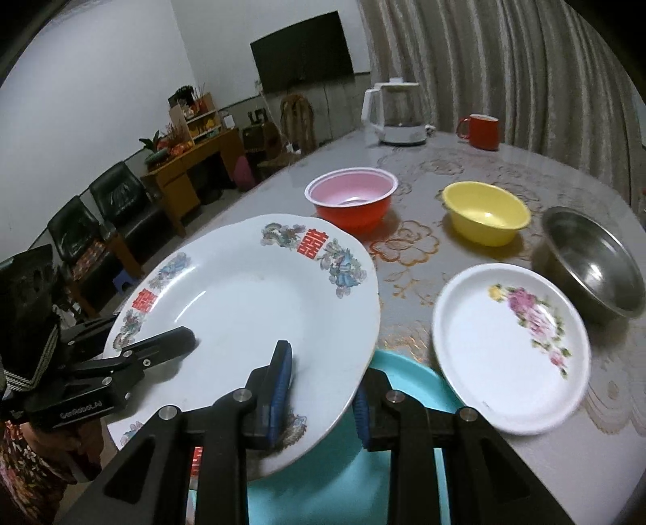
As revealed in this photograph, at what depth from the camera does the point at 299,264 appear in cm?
16.9

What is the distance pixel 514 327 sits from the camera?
6.64 inches

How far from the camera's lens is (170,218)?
7.385ft

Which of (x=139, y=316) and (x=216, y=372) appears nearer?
(x=216, y=372)

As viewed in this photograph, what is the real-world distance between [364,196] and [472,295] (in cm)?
22.1

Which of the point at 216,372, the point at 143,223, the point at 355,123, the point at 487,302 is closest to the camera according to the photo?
the point at 216,372

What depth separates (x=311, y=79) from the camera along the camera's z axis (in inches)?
64.54

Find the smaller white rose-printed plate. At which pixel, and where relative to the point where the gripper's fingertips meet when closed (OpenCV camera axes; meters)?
(511, 347), offset (0.164, 0.019, 0.029)

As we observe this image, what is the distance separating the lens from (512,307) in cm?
18.1

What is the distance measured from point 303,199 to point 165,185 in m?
2.375

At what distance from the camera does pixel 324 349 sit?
0.119 meters

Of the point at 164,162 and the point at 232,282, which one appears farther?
the point at 164,162

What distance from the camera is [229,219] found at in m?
0.423

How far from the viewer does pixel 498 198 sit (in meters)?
0.265

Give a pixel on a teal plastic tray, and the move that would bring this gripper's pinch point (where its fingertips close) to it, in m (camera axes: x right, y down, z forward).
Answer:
(343, 465), offset (0.017, 0.087, 0.005)

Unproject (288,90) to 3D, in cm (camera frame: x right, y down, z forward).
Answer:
(-27.0, -180.4, 181.1)

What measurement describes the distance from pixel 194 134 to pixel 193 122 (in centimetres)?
16.4

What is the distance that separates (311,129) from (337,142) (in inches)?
66.87

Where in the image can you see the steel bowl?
[592, 263]

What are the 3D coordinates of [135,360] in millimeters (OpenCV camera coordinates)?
(-109, 47, 115)
